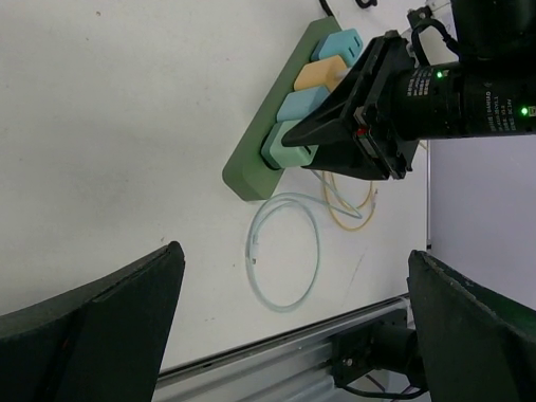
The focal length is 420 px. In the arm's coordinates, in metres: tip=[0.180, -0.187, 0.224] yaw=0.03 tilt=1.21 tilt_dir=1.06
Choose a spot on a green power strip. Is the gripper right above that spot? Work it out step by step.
Green power strip: pixel (245, 174)
Where the gripper would land: (49, 240)
Error right in the picture ≈ 0.151 m
Error up in the picture ≈ 0.061 m
Picture right, in the arm's axes = (cos(yaw), sin(yaw)) = (cos(0.03), sin(0.03)) = (1.000, 0.030)
Picture up, in the arm's axes = (-sin(yaw), cos(yaw)) = (-0.030, 1.000)
Move = error right · picture right + error up · picture up = 0.151 · (1.000, 0.030) + 0.061 · (-0.030, 1.000) = (0.149, 0.066) m
Target = tip + move = (0.180, -0.187) + (0.149, 0.066) = (0.329, -0.121) m
Length of the move = √(0.149² + 0.066²) = 0.163 m
Lined up (within 0.02 m)? 0.163 ≥ 0.02, so no
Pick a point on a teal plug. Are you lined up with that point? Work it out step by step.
Teal plug: pixel (278, 157)
Where the gripper would land: (49, 240)
Error right in the picture ≈ 0.171 m
Error up in the picture ≈ 0.077 m
Picture right, in the arm's axes = (cos(yaw), sin(yaw)) = (cos(0.03), sin(0.03)) = (1.000, 0.030)
Picture up, in the arm's axes = (-sin(yaw), cos(yaw)) = (-0.030, 1.000)
Move = error right · picture right + error up · picture up = 0.171 · (1.000, 0.030) + 0.077 · (-0.030, 1.000) = (0.169, 0.082) m
Target = tip + move = (0.180, -0.187) + (0.169, 0.082) = (0.349, -0.105) m
Length of the move = √(0.169² + 0.082²) = 0.188 m
Lined up (within 0.02 m)? 0.188 ≥ 0.02, so no
